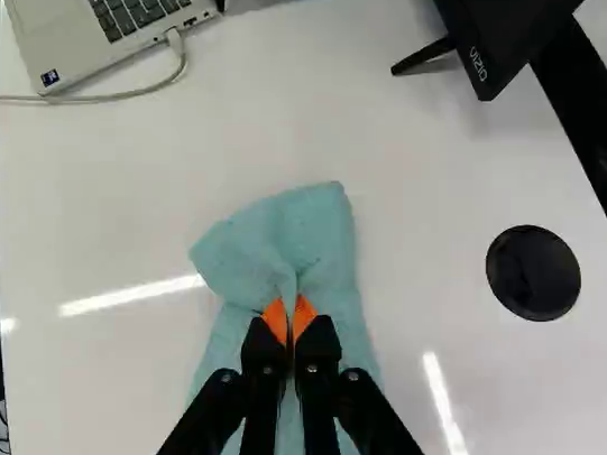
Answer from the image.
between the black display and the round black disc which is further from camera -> The round black disc
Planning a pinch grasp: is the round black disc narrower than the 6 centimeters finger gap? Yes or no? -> No
